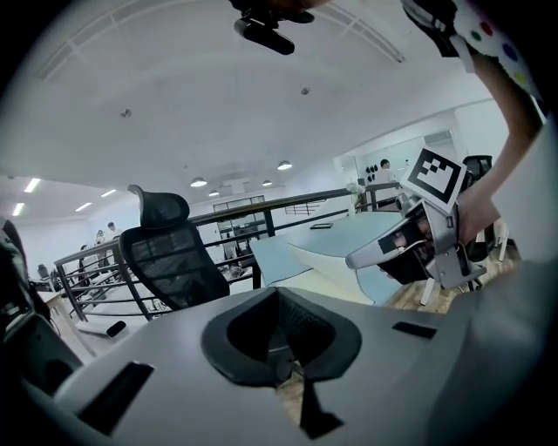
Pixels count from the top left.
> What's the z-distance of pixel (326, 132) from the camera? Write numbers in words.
Three hundred forty-two centimetres.
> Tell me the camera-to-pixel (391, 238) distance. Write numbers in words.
Twelve centimetres.
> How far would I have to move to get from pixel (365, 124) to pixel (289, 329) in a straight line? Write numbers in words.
Three hundred ninety-five centimetres.
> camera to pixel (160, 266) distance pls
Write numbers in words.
Thirty-one centimetres.
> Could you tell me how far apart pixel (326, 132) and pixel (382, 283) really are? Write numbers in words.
Four hundred forty-six centimetres.
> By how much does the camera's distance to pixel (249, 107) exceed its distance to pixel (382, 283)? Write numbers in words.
Two hundred thirty centimetres.
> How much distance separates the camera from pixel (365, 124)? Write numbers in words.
Two hundred thirty-six centimetres.
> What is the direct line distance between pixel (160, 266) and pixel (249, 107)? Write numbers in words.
Three hundred seventy-one centimetres.
